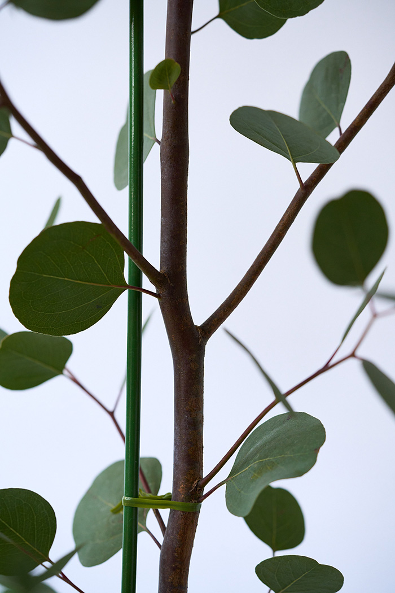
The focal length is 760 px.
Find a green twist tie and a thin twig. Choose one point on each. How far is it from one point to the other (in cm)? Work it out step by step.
Green twist tie: pixel (156, 502), depth ≈ 37.9 cm
Thin twig: pixel (122, 437), depth ≈ 44.9 cm
Offset in the image plane ≈ 3.1 cm
Depth offset = 44.9 - 37.9 = 7.0 cm
Straight-line distance = √(offset in the image plane² + depth offset²) = √(3.1² + 7.0²) = 7.7 cm
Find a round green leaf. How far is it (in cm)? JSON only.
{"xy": [124, 135], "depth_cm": 51.4}
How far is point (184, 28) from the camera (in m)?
0.398
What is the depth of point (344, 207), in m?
0.336
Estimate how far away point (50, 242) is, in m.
0.346
